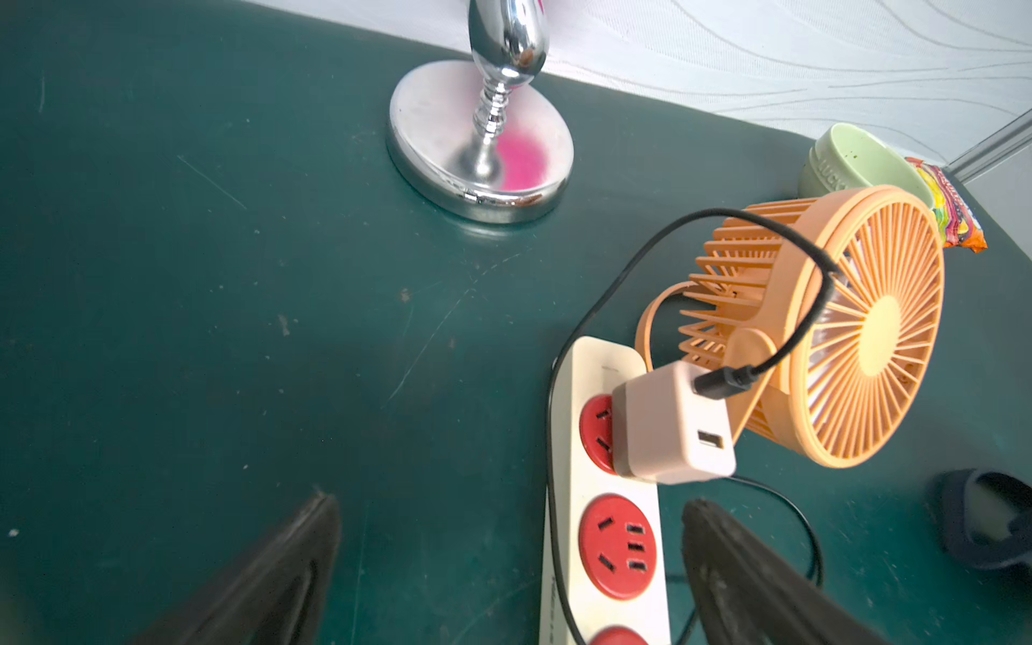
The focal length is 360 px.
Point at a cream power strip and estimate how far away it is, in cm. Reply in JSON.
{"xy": [607, 507], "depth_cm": 15.8}
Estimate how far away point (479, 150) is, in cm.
25.6
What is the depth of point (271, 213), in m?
0.212
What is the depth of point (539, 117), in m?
0.293
